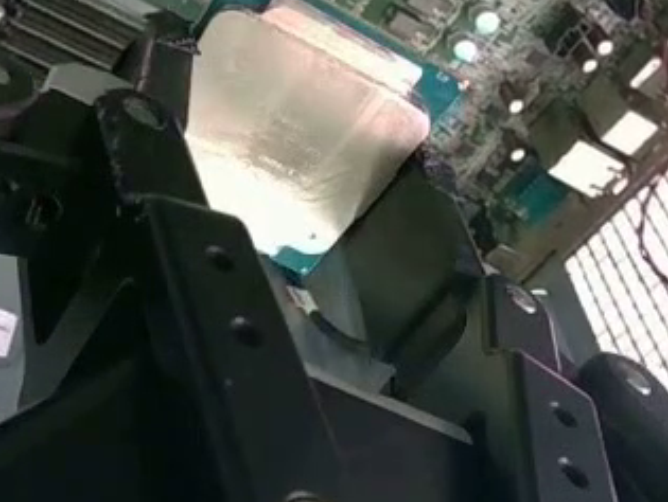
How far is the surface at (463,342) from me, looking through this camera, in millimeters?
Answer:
117 millimeters
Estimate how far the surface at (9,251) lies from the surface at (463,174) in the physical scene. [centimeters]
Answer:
25.9 centimeters
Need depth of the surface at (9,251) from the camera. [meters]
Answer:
0.101 meters
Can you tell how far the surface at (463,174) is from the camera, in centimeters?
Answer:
34.2 centimeters
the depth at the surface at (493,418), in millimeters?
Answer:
98 millimeters
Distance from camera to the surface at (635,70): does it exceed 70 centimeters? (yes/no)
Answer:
no
